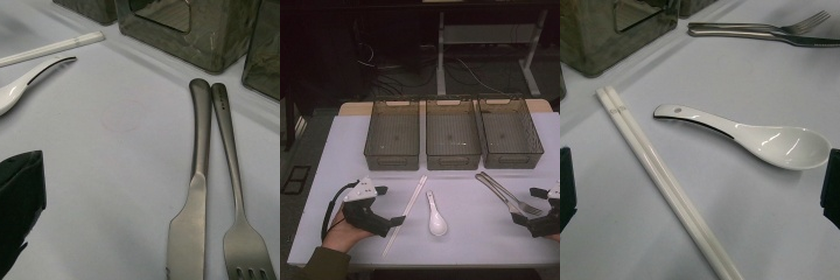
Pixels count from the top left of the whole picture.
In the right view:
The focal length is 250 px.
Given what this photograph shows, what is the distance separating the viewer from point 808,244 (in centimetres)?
16.7

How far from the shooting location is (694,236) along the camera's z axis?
6.06 inches

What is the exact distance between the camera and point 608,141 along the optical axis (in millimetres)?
186

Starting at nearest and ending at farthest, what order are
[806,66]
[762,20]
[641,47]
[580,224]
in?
[580,224] < [641,47] < [806,66] < [762,20]

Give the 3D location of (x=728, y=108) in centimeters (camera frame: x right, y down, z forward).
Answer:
(2.5, -2.9, 23.7)

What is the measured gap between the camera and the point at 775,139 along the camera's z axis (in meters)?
0.212

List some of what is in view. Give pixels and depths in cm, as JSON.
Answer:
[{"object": "chopsticks", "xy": [662, 175], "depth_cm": 17.6}]

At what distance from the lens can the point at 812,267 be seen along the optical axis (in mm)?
157

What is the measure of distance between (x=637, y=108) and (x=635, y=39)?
0.283 ft

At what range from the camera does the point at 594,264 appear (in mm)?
132

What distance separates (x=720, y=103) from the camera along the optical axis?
0.238 meters

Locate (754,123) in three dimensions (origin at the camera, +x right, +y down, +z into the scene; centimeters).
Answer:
(4.7, -1.5, 23.0)

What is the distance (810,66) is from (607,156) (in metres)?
0.255

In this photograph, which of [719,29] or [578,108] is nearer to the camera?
[578,108]

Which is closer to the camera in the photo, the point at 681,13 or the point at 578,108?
the point at 578,108

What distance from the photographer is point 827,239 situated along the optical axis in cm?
17.1

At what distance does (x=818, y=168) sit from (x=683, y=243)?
0.411ft

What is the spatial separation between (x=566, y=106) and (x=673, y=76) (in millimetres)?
105
